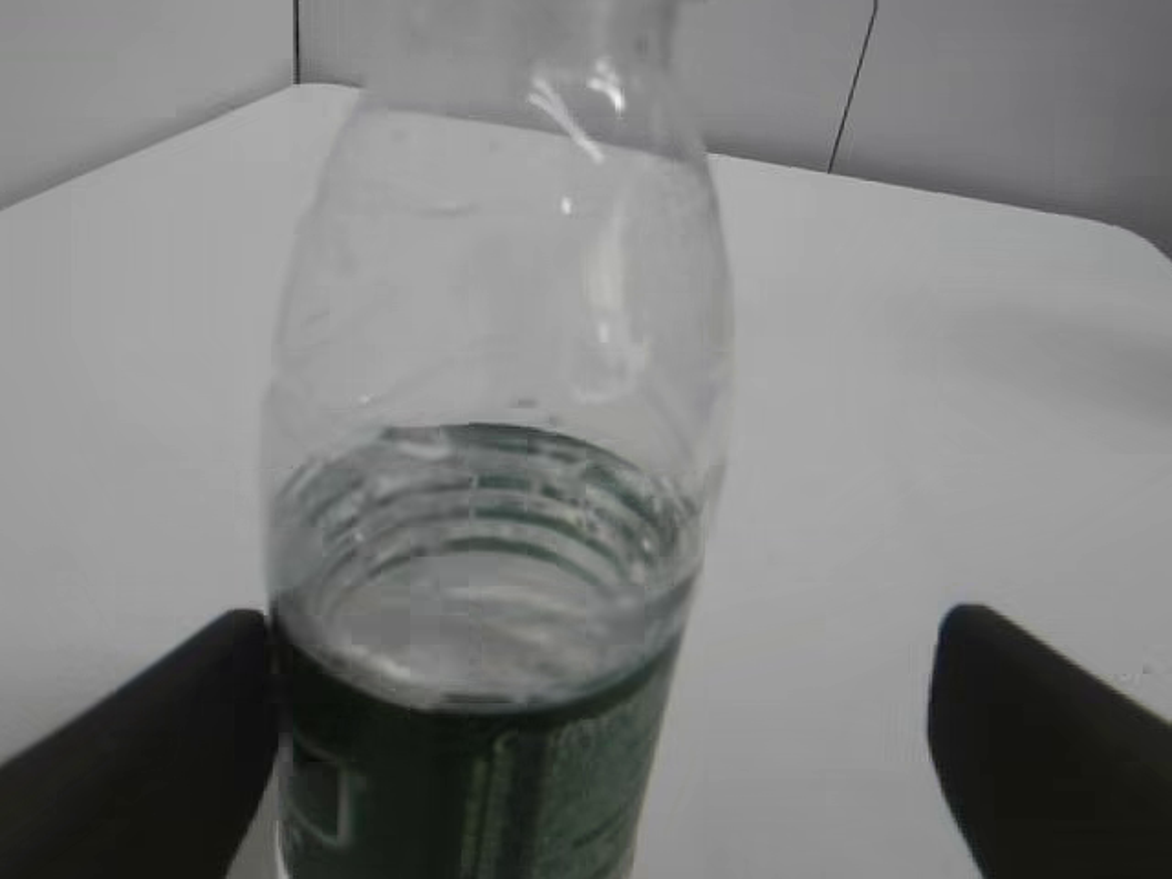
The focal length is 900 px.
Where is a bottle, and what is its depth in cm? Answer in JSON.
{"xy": [499, 398], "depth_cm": 32.4}
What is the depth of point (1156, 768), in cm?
8.0
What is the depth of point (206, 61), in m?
0.552
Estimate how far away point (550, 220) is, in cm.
48.7
